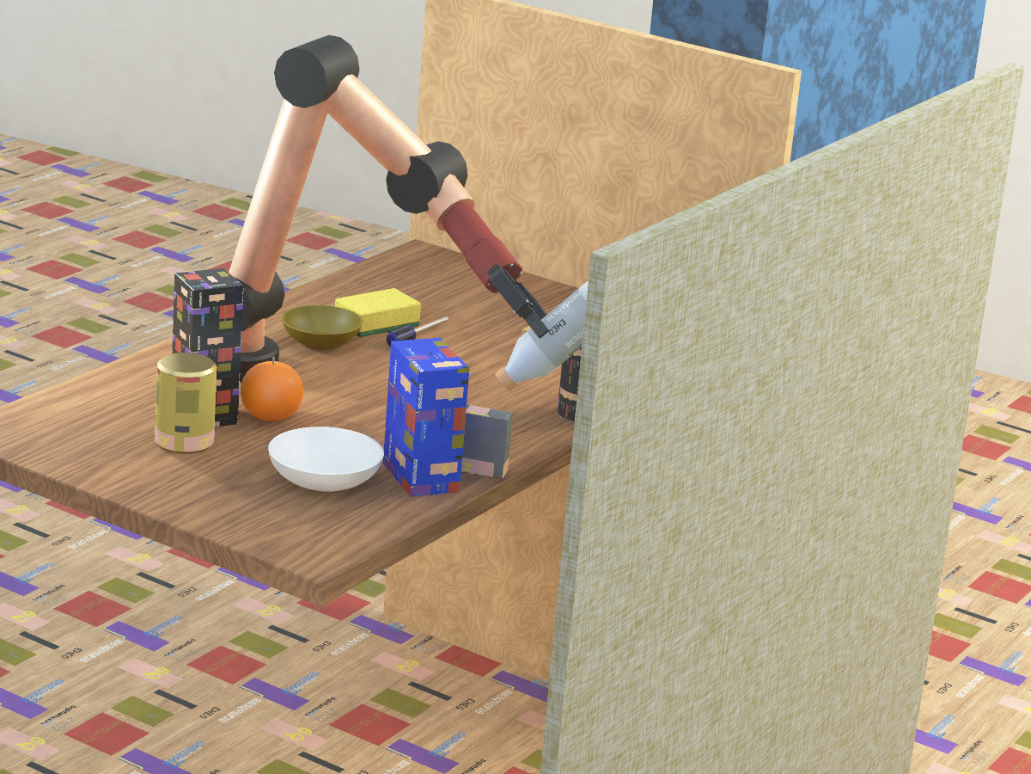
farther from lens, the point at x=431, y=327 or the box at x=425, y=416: the point at x=431, y=327
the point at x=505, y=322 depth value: 3.68 m
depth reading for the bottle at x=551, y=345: 3.17 m
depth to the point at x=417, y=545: 3.02 m
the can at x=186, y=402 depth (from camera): 3.13 m
